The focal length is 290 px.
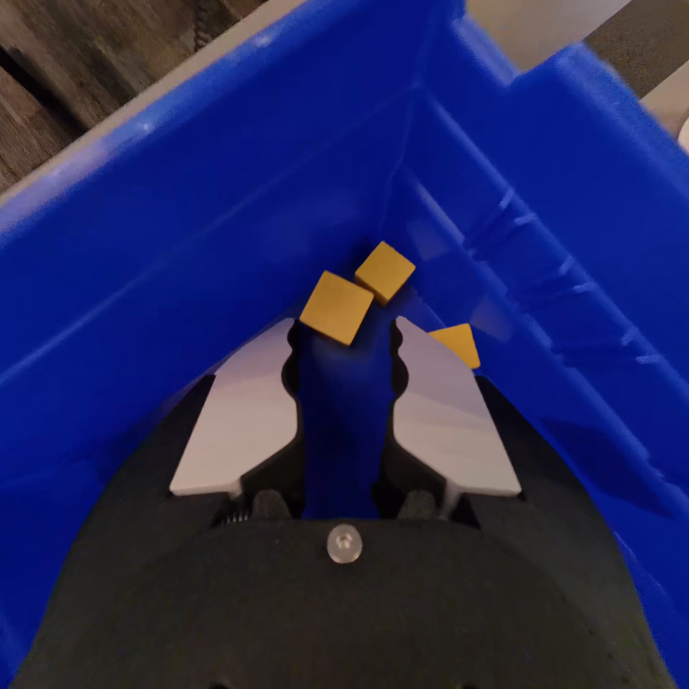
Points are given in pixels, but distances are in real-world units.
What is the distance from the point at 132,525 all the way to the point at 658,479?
0.489 feet

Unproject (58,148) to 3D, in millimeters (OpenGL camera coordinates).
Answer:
(-1186, 814, -1199)

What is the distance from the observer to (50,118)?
3.969 feet

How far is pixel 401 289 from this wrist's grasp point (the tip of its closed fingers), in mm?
35

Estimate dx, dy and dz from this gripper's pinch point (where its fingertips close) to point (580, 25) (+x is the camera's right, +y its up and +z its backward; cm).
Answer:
(13.6, 17.5, -2.5)

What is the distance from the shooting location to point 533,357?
108 millimetres

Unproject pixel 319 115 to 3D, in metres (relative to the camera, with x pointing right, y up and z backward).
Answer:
(-0.006, 0.055, -0.069)

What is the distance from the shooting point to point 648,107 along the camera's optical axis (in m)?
0.163

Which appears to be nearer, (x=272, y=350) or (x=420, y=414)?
(x=420, y=414)

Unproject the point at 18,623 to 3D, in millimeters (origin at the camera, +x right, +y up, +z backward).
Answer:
(-105, -90, -93)

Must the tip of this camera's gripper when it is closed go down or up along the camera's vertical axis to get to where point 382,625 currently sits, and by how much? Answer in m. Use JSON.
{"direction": "down", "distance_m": 0.050}

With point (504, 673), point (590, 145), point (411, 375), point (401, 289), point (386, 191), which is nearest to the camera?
point (504, 673)

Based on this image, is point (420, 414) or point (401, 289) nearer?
point (420, 414)

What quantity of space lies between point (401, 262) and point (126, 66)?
1.860m

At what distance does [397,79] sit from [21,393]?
0.432ft

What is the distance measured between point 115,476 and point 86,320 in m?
0.040

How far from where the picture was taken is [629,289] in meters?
0.067

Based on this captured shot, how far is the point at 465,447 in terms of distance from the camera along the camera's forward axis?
0.069 metres

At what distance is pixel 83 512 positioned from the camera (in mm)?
127

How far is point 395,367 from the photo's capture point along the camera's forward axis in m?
0.103

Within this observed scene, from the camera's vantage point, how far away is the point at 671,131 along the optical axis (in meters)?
0.161

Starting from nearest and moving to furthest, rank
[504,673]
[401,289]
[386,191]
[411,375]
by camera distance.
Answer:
[504,673] → [411,375] → [386,191] → [401,289]

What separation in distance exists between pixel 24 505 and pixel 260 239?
5.46 inches

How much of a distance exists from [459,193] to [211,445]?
0.332ft

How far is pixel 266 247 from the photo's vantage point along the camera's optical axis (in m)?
0.098

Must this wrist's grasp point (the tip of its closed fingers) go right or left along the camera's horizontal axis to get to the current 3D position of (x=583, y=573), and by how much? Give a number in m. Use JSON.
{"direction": "right", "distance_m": 0.040}
